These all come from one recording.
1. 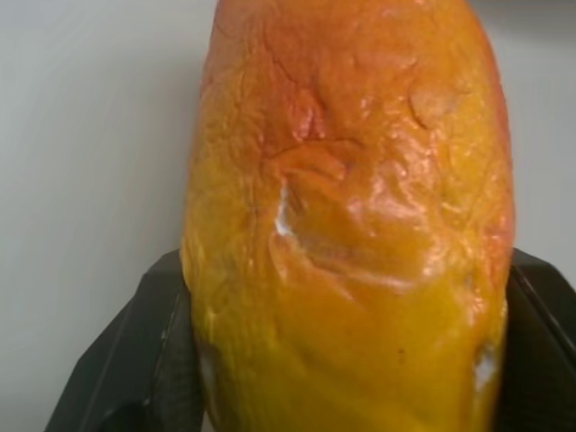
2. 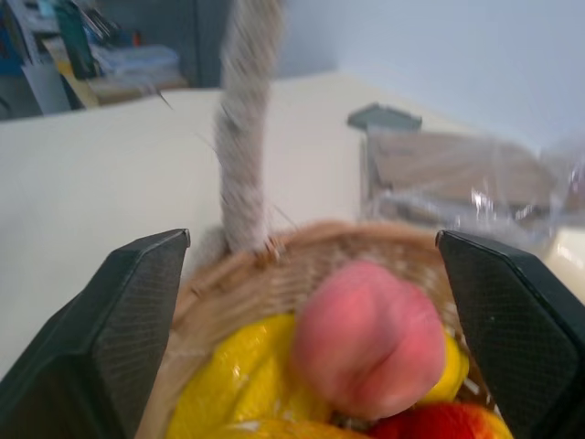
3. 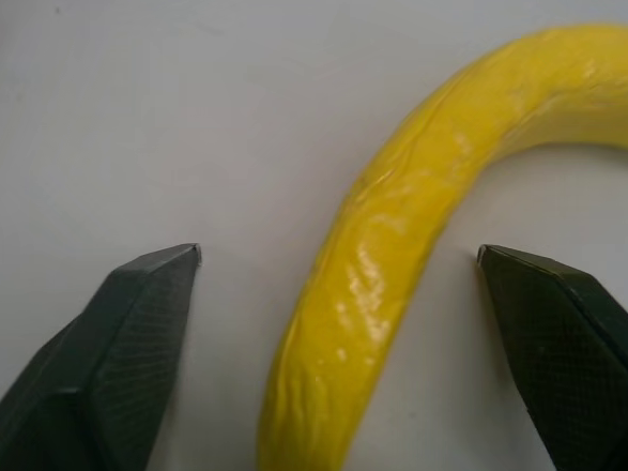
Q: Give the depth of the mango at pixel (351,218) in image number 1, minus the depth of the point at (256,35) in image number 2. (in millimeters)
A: -47 mm
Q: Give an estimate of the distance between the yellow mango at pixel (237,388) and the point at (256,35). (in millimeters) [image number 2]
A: 143 mm
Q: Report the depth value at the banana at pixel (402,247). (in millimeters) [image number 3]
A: 72 mm
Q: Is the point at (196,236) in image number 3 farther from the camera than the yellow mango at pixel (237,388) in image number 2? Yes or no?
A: no
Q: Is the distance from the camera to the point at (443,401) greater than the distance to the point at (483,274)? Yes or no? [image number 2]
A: yes
